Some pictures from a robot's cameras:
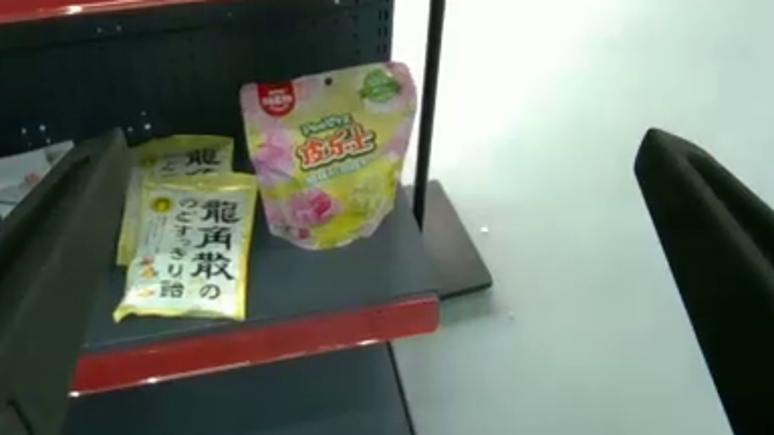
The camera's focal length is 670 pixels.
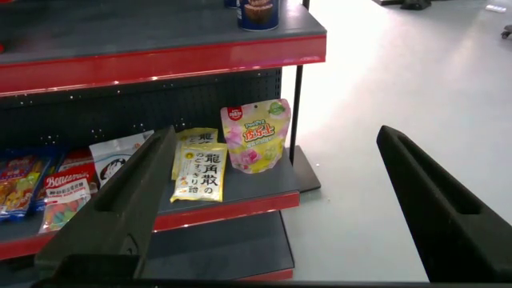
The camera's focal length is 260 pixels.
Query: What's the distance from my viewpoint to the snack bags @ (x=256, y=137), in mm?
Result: Somewhere near 673 mm.
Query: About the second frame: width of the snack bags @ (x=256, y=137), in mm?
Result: It measures about 162 mm.
